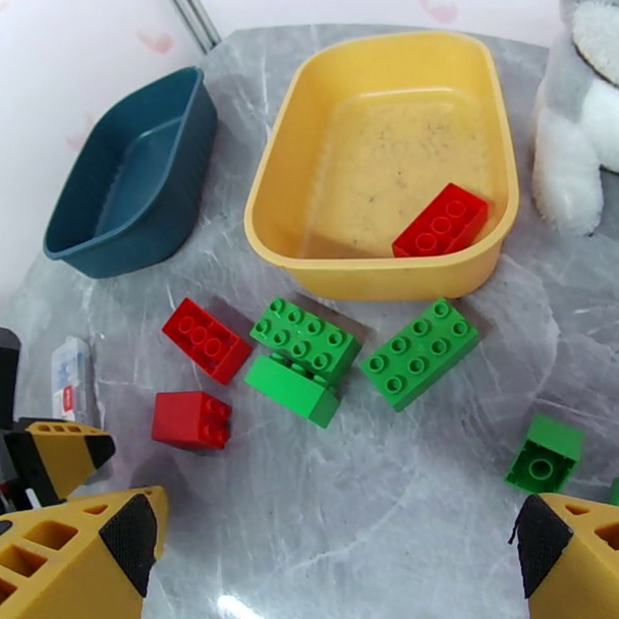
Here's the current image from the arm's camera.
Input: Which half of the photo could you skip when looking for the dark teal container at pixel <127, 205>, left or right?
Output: right
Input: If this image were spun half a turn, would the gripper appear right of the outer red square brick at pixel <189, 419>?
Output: no
